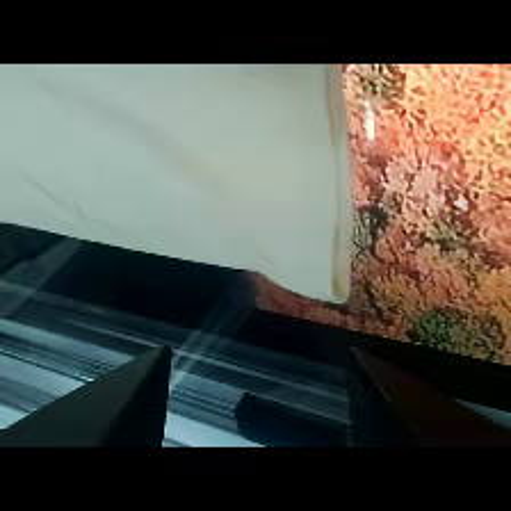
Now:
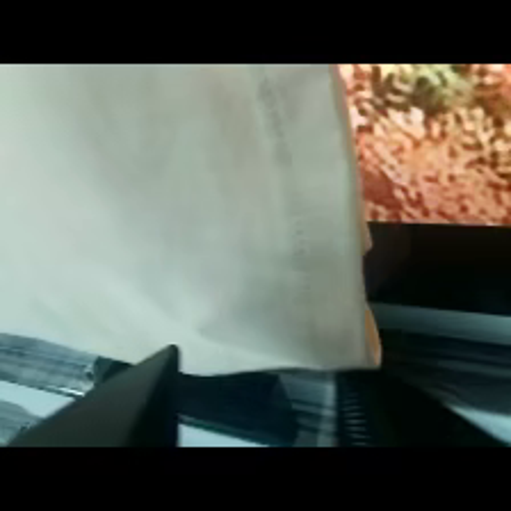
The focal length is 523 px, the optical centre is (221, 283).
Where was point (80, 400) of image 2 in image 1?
on the gripper
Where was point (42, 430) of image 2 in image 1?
on the gripper
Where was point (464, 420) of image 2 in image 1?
on the gripper
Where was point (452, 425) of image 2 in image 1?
on the gripper
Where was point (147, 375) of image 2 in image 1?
on the gripper
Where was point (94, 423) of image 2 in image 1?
on the gripper
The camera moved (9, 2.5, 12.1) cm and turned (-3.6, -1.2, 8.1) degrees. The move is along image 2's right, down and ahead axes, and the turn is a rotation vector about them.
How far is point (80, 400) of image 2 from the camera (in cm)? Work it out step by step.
In image 1: it moves with the camera, so can't triangulate
Depth by eye ≈ 12.0 cm
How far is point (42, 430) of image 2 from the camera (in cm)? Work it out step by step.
In image 1: it moves with the camera, so can't triangulate
Depth by eye ≈ 10.4 cm
